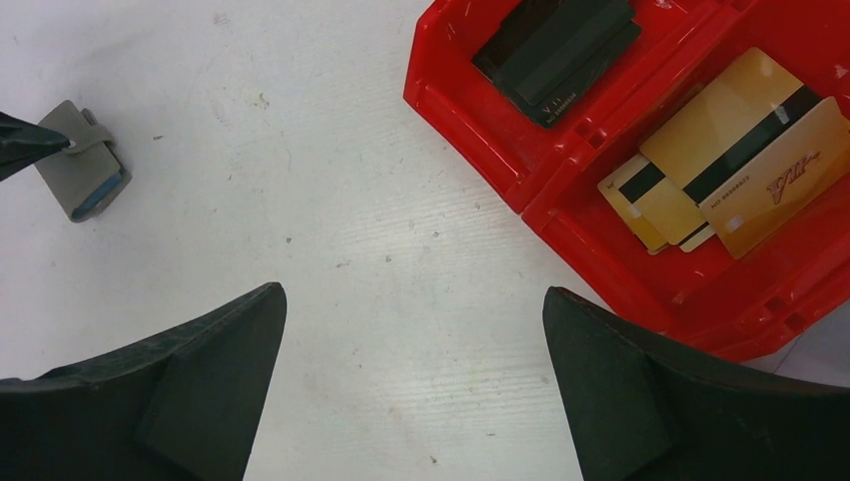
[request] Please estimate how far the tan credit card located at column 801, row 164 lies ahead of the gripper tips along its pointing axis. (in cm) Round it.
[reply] 11 centimetres
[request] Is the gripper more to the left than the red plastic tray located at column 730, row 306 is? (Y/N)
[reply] Y
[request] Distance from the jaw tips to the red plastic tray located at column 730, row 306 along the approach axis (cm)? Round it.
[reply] 3 centimetres
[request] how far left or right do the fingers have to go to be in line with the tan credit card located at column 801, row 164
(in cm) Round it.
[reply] right: 22 centimetres
